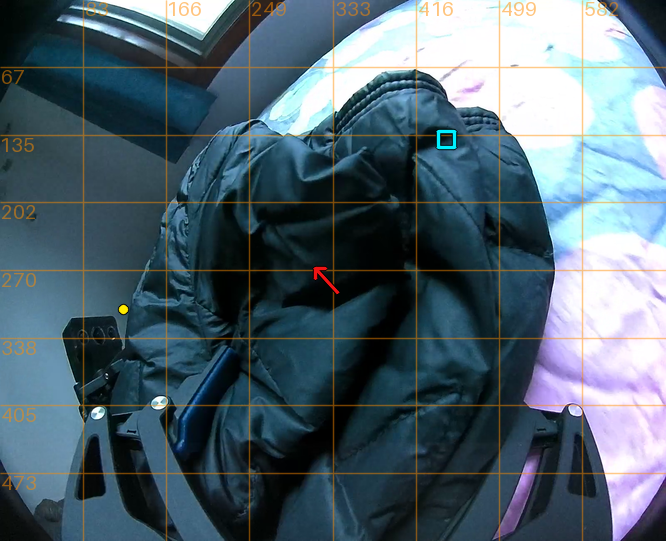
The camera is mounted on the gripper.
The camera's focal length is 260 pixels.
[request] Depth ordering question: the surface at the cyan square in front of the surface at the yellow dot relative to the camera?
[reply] Yes
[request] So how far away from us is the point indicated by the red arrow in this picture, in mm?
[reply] 85 mm
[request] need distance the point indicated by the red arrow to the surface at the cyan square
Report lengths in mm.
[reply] 62 mm
